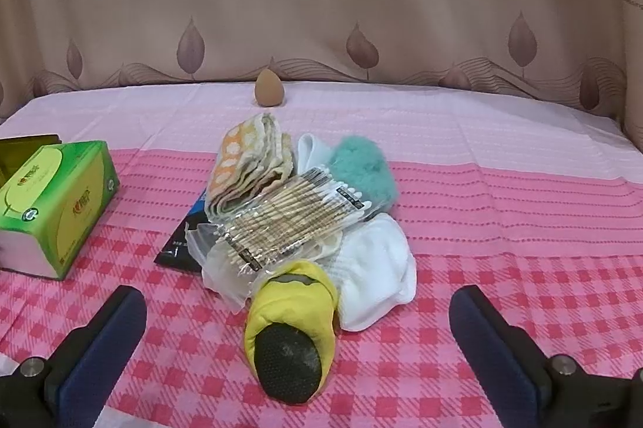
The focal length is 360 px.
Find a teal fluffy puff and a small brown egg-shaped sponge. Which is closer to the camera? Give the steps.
Teal fluffy puff: pixel (357, 162), depth ≈ 30.0 cm
Small brown egg-shaped sponge: pixel (269, 91), depth ≈ 49.5 cm
Comparison: 30.0 < 49.5
Closer to the camera: teal fluffy puff
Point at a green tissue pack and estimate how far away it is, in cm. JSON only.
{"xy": [37, 223], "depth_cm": 22.6}
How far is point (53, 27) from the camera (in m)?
0.566
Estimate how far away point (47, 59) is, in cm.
61.5
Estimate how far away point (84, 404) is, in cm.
6.2
